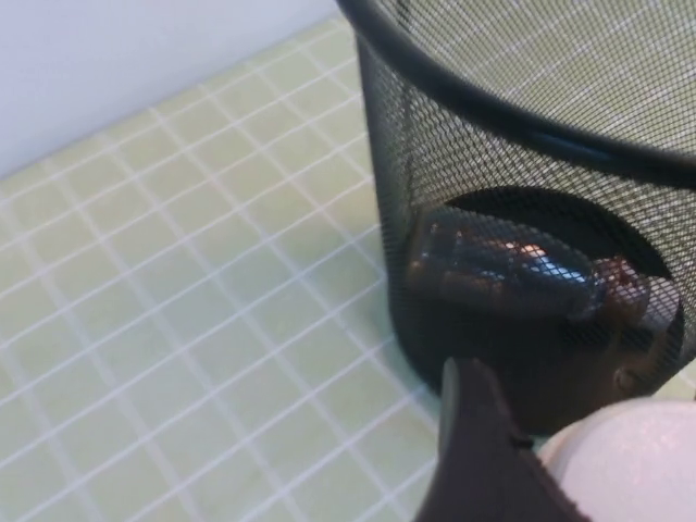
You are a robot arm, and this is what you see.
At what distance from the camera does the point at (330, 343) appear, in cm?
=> 43.6 cm.
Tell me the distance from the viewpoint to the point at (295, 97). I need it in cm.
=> 57.2 cm.
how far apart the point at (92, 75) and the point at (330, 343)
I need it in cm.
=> 29.5 cm.
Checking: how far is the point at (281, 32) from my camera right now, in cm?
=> 60.8 cm.
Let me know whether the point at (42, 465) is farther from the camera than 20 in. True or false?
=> False.
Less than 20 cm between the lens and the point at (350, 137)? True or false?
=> False.
